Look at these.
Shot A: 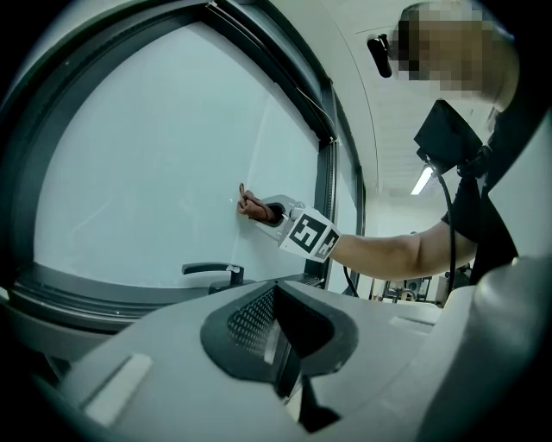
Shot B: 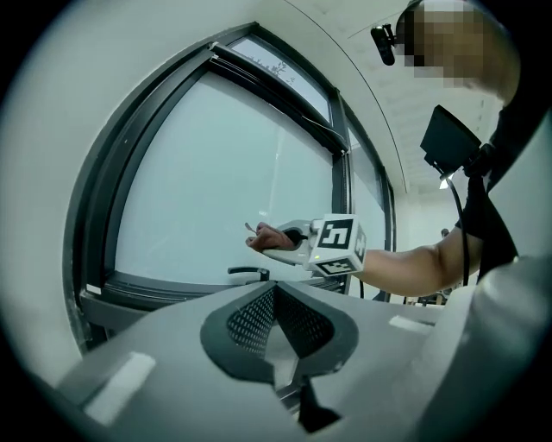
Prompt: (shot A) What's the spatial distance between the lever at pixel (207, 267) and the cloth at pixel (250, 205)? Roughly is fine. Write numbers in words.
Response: One hundred forty-nine millimetres

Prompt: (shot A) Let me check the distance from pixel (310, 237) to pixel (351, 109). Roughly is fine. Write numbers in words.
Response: One thousand eight hundred one millimetres

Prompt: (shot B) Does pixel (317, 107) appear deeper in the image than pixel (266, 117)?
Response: Yes

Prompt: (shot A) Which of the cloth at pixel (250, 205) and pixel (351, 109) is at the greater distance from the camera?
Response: Pixel (351, 109)

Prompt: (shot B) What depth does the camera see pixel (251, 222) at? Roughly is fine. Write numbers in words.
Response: Four hundred six millimetres

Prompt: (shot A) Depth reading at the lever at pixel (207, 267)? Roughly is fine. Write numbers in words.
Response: Two hundred eight millimetres

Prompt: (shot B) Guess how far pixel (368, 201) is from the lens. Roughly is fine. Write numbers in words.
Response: One thousand one hundred eighty-two millimetres

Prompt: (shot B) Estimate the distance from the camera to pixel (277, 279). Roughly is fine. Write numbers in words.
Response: Four hundred forty-seven millimetres

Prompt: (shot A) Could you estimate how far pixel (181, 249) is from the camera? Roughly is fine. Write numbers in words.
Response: Two hundred fifteen millimetres

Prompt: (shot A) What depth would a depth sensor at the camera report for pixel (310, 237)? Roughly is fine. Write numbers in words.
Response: Two hundred six millimetres

